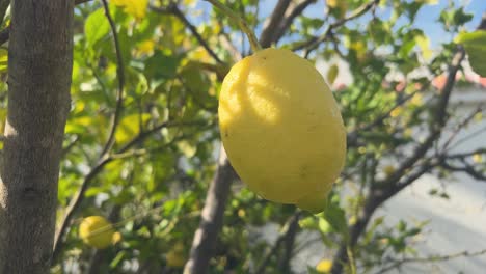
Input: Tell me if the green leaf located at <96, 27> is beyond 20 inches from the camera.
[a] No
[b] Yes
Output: b
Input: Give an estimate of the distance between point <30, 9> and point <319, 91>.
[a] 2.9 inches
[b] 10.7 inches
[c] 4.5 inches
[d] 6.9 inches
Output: b
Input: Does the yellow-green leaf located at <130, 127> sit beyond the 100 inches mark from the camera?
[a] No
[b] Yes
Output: a
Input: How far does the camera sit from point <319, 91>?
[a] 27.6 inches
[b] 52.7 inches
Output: a
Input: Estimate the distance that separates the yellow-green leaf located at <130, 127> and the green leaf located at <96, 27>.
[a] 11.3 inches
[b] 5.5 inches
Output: a
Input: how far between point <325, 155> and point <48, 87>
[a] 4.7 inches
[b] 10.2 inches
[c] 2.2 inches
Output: b
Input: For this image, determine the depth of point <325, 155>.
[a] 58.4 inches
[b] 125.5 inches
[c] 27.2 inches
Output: c
